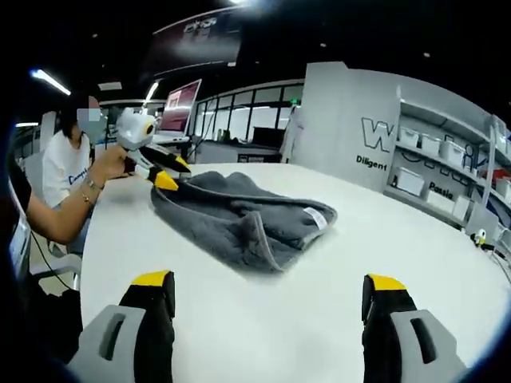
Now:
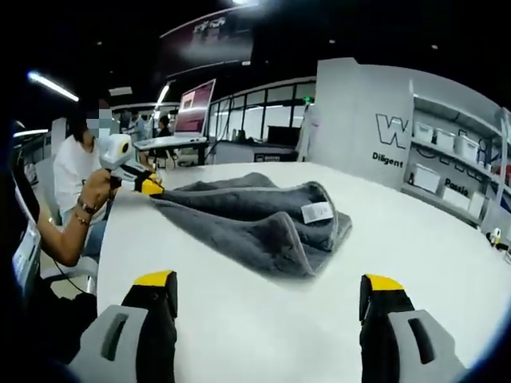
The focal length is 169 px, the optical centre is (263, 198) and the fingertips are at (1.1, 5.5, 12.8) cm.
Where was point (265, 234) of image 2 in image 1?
[240, 231]
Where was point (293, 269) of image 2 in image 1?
[259, 263]
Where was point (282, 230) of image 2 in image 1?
[251, 227]
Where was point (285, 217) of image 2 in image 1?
[255, 215]
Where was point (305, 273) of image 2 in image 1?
[272, 268]
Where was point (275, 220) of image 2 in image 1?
[247, 218]
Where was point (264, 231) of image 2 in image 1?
[240, 228]
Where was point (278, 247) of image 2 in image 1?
[246, 243]
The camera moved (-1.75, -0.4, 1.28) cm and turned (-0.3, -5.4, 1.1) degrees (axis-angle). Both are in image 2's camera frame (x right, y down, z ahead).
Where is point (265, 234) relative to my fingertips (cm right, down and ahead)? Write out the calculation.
Match in image 1: (240, 231)
Lens distortion: small
With the camera's turn undone = (240, 231) rotated by (0.3, 5.4, -1.1) degrees = (257, 230)
Shift in x = 257 - 265 = -8 px, too small to triangulate
Depth by eye ≈ 22.3 cm
Right of the camera ≈ 0.3 cm
Down from the camera ≈ 5.0 cm
From the fingertips = (right, down, depth) - fingertips = (0.3, 5.0, 22.3) - (1.1, 5.5, 12.8) = (-0.8, -0.5, 9.5) cm
If I closed now, would that point be between the fingertips? no
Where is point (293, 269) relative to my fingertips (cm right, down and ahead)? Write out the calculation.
Match in image 1: (259, 263)
Lens distortion: too large to triangulate
Depth by eye ≈ 18.0 cm
Right of the camera ≈ 3.5 cm
Down from the camera ≈ 8.2 cm
From the fingertips = (right, down, depth) - fingertips = (3.5, 8.2, 18.0) - (1.1, 5.5, 12.8) = (2.4, 2.7, 5.2) cm
If I closed now, would that point be between the fingertips? no
